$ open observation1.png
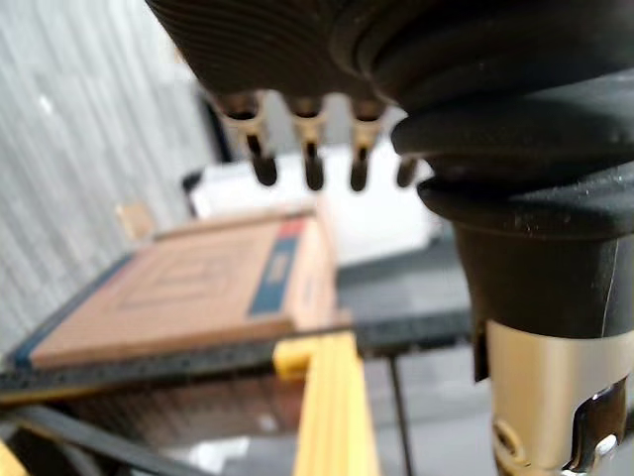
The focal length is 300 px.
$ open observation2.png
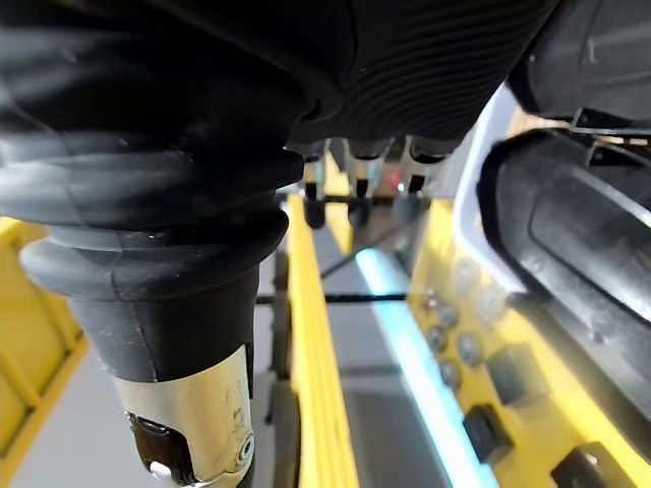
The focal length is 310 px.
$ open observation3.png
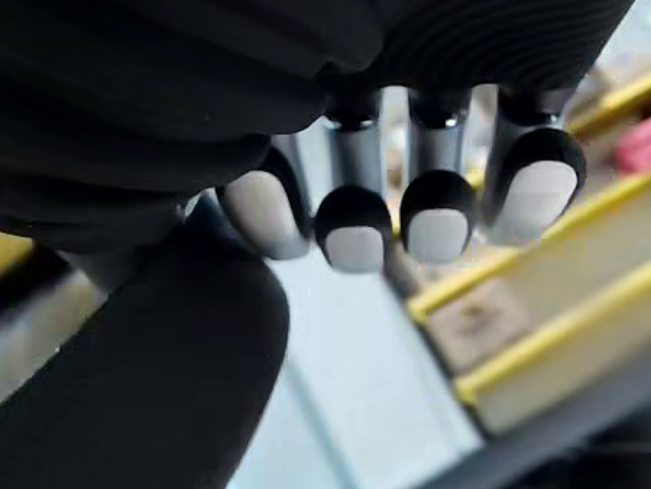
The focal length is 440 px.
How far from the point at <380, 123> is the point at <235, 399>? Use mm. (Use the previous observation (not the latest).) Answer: approx 89 millimetres
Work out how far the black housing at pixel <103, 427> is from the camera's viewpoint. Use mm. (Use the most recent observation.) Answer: Roughly 110 millimetres from the viewpoint.
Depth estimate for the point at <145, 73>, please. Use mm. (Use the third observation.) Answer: About 54 millimetres from the camera.
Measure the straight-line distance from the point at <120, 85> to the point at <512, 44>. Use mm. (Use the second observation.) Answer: approx 75 millimetres
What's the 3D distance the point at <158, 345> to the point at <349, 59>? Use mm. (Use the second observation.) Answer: It's about 71 millimetres.
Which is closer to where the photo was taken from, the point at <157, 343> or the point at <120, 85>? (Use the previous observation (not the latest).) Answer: Going with the point at <120, 85>.
